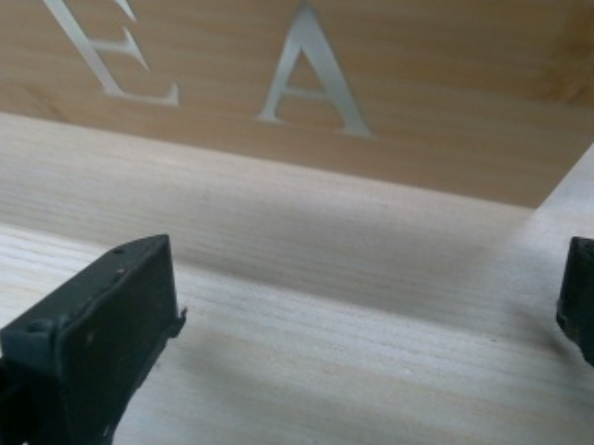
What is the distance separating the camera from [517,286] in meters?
0.102

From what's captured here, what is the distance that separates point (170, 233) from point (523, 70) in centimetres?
9.8

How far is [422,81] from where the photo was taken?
84 mm

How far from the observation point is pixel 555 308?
0.098 meters

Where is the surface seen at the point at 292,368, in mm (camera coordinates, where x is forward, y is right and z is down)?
(99, -1, 36)

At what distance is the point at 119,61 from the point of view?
0.358ft

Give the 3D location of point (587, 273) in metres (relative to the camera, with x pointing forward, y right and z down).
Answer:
(0.073, 0.055, 0.010)

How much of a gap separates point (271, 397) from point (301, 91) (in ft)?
0.240

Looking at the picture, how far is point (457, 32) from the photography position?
2.85 inches

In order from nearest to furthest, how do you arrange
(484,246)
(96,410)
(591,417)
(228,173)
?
(96,410) < (591,417) < (484,246) < (228,173)

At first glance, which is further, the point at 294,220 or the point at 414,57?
the point at 294,220

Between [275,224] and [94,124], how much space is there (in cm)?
7.3

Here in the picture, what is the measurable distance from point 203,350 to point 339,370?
34mm

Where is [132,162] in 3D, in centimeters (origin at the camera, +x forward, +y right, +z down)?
(13.5, -5.2, -1.9)

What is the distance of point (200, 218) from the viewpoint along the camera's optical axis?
0.122 m

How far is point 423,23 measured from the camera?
0.239ft

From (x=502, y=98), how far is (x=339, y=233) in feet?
0.177

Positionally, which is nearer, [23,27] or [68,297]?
[68,297]

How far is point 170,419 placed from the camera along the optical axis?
0.320ft

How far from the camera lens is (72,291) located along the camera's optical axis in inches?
2.55

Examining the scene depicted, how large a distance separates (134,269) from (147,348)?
15mm

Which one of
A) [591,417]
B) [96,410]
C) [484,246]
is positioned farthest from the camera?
[484,246]

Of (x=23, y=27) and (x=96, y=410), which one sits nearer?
(x=96, y=410)
